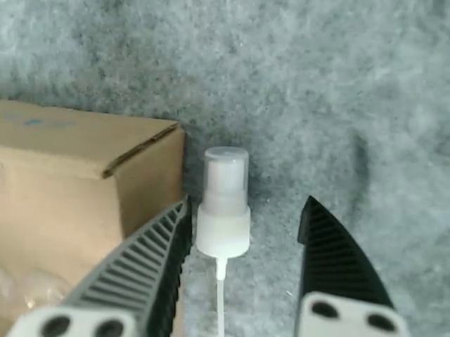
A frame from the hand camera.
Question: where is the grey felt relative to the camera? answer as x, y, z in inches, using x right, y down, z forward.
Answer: (1.8, -1.2, 4.9)

